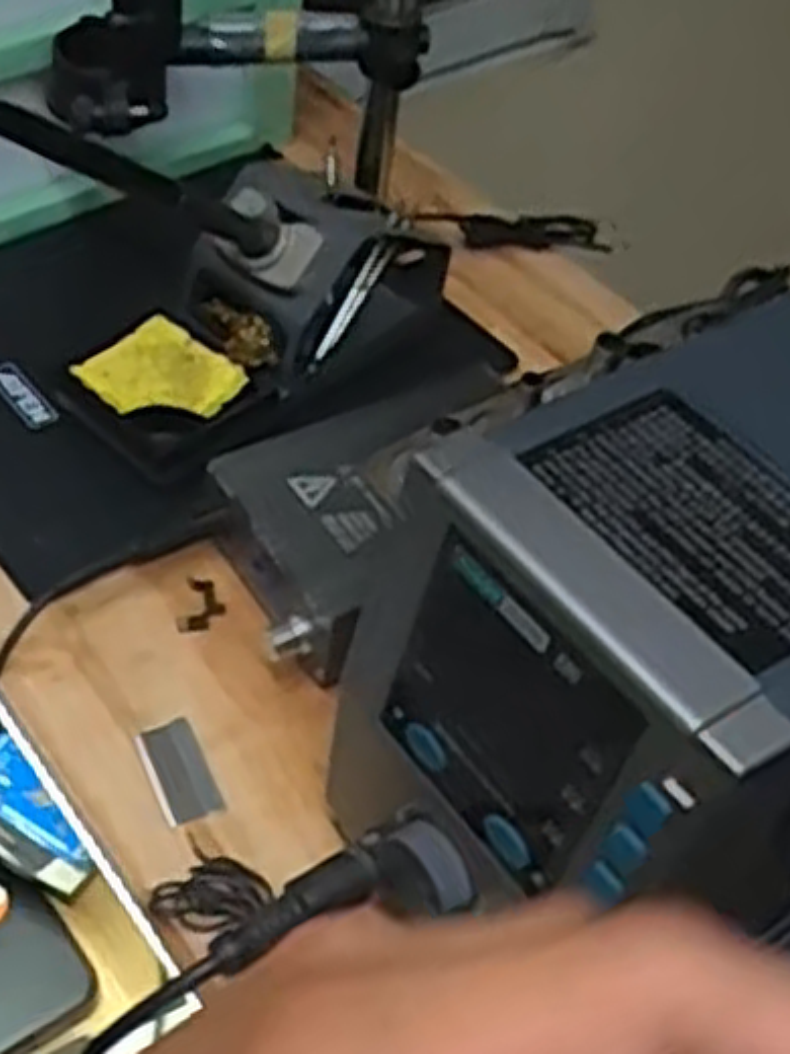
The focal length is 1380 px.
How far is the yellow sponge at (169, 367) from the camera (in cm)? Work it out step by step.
Opposite edges: (69, 368), (248, 381)
Actual span ≈ 7.3 cm
Span in pixels = sqrt((248 - 69)^2 + (381 - 368)^2) = 179 px
Depth = focal length * actual span / span in pixels = 1380 * 7.3 / 179 = 56.3 cm
